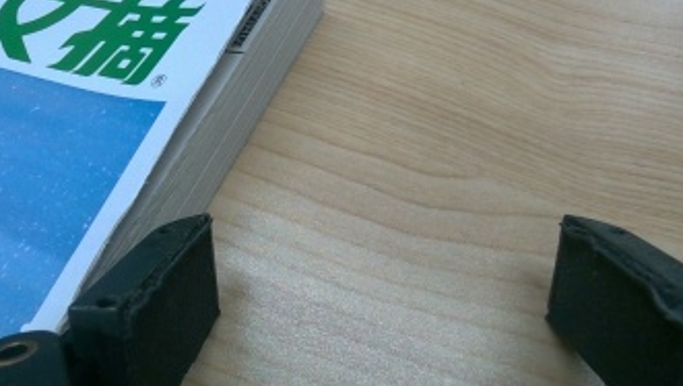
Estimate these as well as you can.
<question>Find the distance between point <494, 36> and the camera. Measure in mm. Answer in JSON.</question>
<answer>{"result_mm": 147}</answer>
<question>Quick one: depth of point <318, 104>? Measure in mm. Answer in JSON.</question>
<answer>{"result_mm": 133}</answer>
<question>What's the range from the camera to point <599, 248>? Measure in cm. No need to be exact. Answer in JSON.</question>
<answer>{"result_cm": 7}</answer>
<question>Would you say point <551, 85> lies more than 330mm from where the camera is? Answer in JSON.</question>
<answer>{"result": false}</answer>
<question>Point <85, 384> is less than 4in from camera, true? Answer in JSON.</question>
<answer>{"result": true}</answer>
